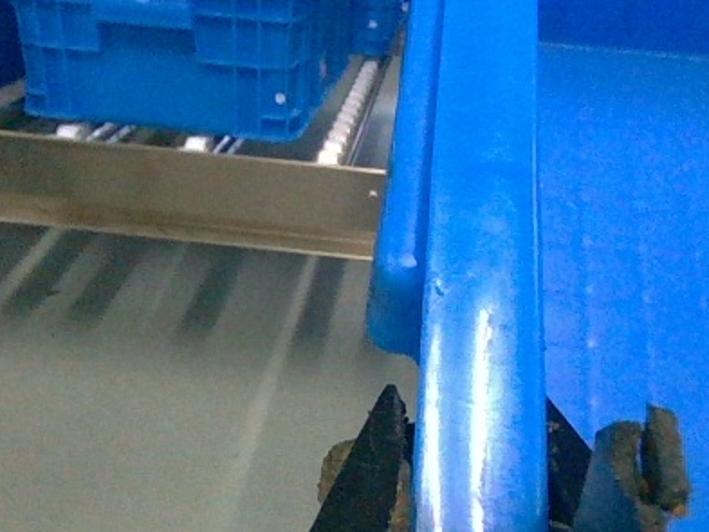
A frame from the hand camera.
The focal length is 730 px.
Question: What depth does the camera see the shelf located at (343,121) at? No need to be exact. Say it as you would aloud.
Answer: nine hundred twenty-one millimetres

Question: Identify whichever of the surface at (540,379) and the surface at (24,11) lies farther from the camera.
Answer: the surface at (24,11)

Question: distance the shelf located at (343,121) and the surface at (563,489)
No need to be exact. Say it as you would aloud.
Answer: eight hundred sixty-eight millimetres

Question: How far away does the surface at (563,489) sit from the point where this was shot? No need to be exact. Say it as you would aloud.
Answer: seventy-eight millimetres

Question: Need to know if the surface at (399,190) is further from the camera than the surface at (561,253). Reply YES or NO.
Answer: NO

Question: What's the camera's distance to the surface at (655,336)? No need to be exact. Say it as you would aloud.
Answer: two hundred fifty-one millimetres

Question: distance camera the surface at (495,466)
No need to be exact. Say it as you would aloud.
Answer: seventy-seven millimetres

